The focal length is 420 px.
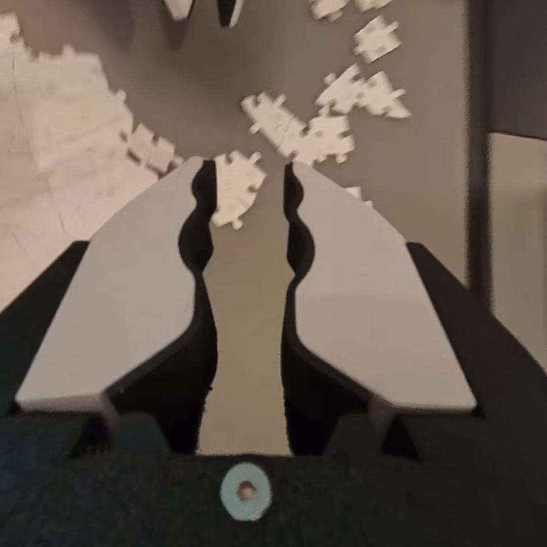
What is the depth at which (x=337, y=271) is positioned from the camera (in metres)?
0.09

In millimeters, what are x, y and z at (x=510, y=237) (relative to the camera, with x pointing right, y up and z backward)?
(189, 33, -348)

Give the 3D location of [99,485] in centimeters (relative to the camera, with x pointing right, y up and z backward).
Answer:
(-2.1, -2.4, -5.4)

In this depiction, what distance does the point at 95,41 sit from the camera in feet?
0.81

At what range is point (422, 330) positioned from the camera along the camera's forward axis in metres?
0.08

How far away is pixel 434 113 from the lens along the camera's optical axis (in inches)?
12.74

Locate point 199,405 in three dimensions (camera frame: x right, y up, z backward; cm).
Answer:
(-4.6, -7.7, -27.4)

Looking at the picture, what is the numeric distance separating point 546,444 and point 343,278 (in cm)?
3.9

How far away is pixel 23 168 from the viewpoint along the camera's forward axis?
23.1 cm

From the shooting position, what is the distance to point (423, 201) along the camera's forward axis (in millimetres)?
323

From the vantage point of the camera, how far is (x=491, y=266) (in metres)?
0.34

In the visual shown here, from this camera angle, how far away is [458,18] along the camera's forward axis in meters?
0.33

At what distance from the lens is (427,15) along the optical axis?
318 mm
